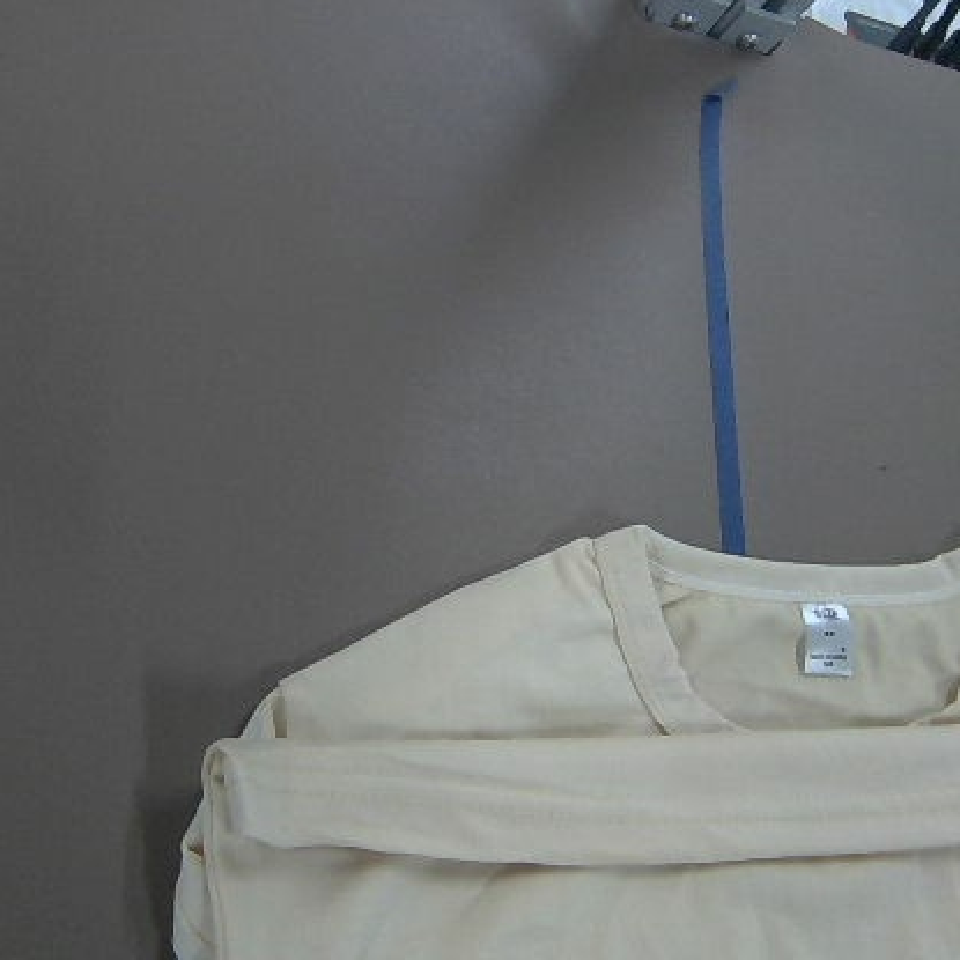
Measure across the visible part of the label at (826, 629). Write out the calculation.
Physical size ≈ 2.6 cm
Opposite edges: (826, 602), (826, 674)
Apparent size = 674 − 602 = 72 px
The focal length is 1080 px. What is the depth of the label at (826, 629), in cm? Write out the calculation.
Distance = focal length × physical size ÷ apparent size = 1080 × 2.6 ÷ 72 = 39.0 cm
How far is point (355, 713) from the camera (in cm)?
32.7
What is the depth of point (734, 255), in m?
0.44
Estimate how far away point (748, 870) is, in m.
0.35
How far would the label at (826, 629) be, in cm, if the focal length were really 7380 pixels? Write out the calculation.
Distance = focal length × physical size ÷ apparent size = 7380 × 2.6 ÷ 72 = 266.5 cm
